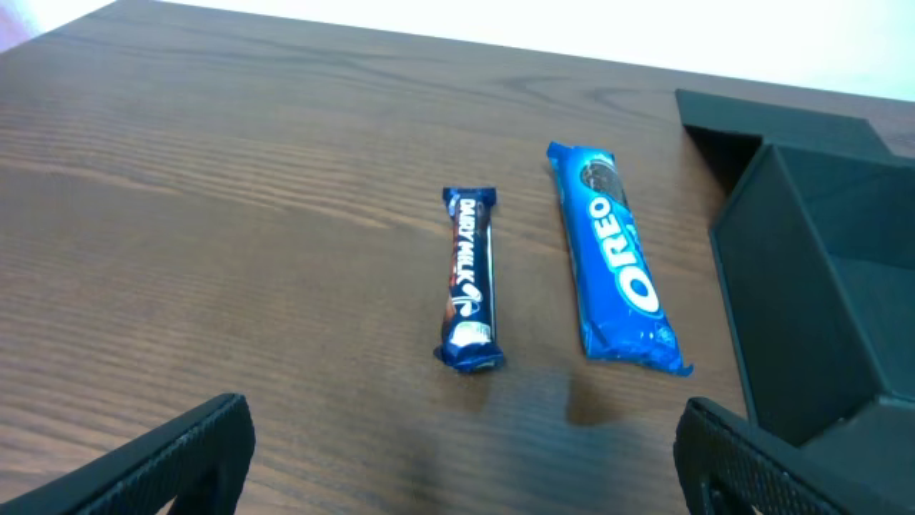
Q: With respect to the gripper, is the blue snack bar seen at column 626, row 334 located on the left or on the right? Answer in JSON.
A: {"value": "right"}
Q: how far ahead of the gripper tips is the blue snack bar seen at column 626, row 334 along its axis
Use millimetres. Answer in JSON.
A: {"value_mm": 128}
